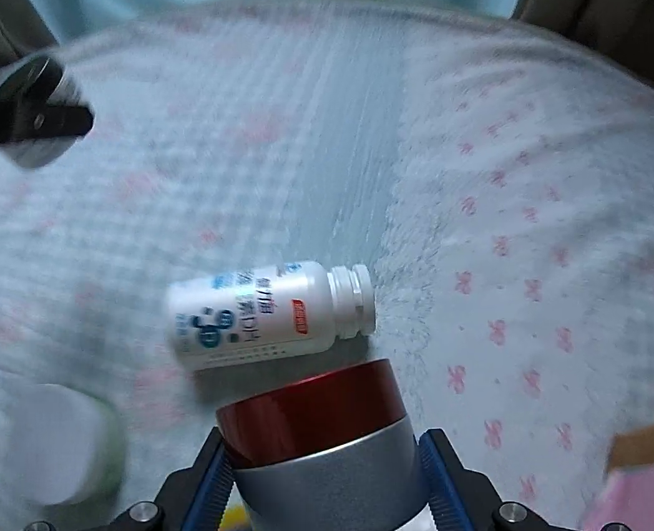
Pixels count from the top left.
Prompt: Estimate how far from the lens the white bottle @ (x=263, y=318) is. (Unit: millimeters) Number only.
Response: 178

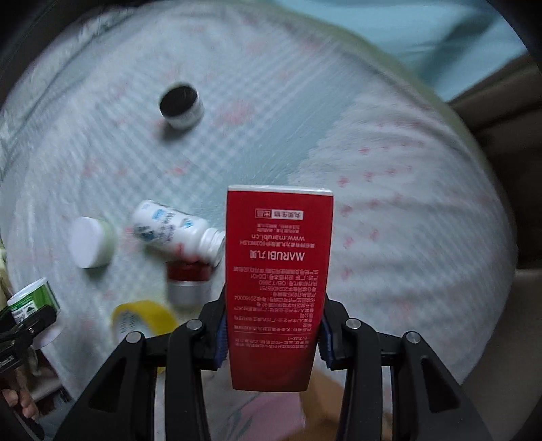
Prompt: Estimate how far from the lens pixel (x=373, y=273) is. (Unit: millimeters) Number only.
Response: 238

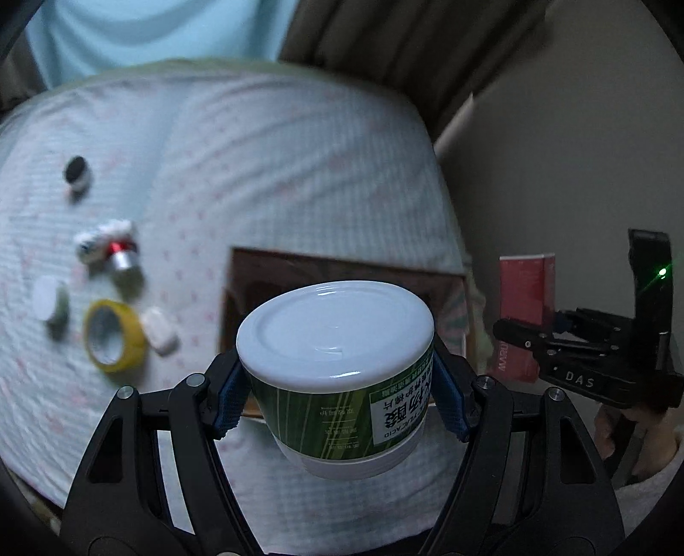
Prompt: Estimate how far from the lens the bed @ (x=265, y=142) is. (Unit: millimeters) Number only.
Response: 421

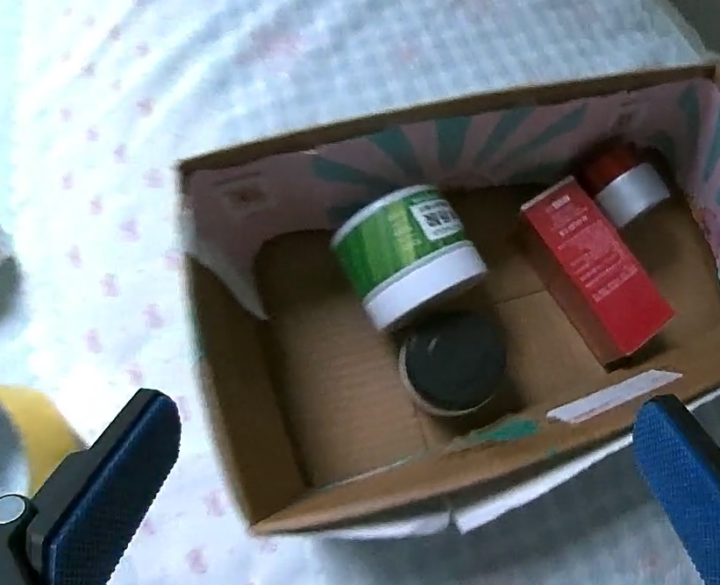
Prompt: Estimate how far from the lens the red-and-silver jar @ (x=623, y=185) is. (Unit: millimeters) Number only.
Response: 271

